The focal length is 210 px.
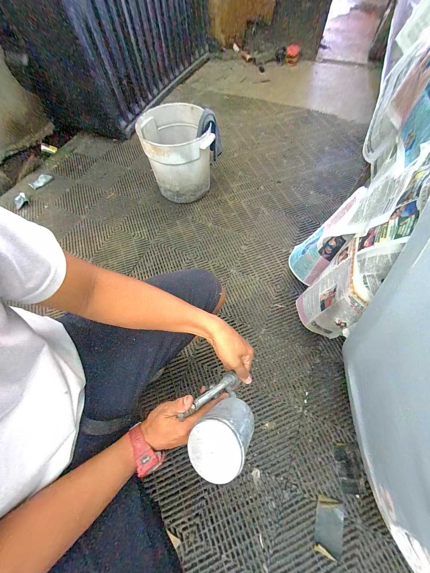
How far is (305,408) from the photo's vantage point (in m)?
0.668

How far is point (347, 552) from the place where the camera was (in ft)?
1.690

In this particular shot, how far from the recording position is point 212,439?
0.905 feet

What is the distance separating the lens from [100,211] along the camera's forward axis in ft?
3.602

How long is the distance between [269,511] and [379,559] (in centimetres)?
28.4

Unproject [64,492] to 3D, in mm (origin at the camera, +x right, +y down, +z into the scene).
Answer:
(-216, 296, 299)

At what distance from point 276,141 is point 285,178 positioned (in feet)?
0.643

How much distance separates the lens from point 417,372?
29.4 cm

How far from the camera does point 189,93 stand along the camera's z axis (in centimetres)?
156.1

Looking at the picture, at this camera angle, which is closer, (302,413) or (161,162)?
(302,413)

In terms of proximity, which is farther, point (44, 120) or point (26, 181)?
point (44, 120)

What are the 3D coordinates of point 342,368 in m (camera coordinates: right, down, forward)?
(0.446, 0.286, 0.720)

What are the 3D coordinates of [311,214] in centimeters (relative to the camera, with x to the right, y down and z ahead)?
(45.6, -33.9, 100.0)

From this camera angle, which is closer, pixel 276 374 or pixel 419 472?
pixel 419 472

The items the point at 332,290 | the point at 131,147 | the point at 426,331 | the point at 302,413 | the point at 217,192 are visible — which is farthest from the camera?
the point at 131,147

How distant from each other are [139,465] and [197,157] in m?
0.975

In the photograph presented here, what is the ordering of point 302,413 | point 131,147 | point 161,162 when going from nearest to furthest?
point 302,413
point 161,162
point 131,147

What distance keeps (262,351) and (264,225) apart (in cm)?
59.0

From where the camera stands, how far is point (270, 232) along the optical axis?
99.7 cm

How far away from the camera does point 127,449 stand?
0.360m

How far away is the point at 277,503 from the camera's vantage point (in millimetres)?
567

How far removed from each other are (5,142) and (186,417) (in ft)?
6.000

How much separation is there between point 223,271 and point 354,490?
0.805m
